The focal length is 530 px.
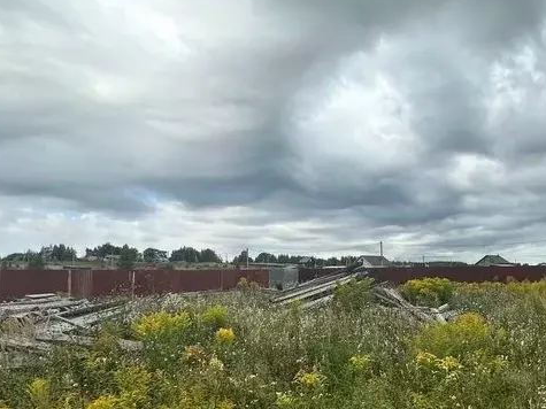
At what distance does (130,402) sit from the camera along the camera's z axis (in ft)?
16.3

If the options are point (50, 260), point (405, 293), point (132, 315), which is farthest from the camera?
point (50, 260)

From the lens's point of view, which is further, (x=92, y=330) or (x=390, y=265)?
(x=390, y=265)

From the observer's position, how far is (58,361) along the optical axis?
7.36m

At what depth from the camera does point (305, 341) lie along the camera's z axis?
7924 millimetres

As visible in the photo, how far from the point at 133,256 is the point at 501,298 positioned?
39022mm

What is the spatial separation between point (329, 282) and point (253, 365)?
1146 cm

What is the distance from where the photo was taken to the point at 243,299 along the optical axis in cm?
1521

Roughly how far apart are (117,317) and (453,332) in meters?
6.53

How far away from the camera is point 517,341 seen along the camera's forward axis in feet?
22.5

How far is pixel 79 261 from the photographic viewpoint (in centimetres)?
4119

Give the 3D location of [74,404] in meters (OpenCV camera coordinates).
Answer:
(-1.92, 2.02, 5.48)

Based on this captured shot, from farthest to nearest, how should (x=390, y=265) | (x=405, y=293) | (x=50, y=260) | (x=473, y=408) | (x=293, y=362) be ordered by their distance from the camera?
(x=50, y=260), (x=390, y=265), (x=405, y=293), (x=293, y=362), (x=473, y=408)

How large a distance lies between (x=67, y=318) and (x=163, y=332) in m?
4.43

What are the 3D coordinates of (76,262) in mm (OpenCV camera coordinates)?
(-13585, 4443, 40223)

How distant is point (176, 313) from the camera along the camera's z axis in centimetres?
1091

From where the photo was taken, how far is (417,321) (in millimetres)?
10442

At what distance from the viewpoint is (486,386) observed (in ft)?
16.8

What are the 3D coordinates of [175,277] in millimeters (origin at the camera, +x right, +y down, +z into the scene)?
(-3574, 2937, 20986)

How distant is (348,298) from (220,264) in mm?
24802

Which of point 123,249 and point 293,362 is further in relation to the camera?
point 123,249

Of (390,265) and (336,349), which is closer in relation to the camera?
(336,349)

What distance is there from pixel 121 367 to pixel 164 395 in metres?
1.65
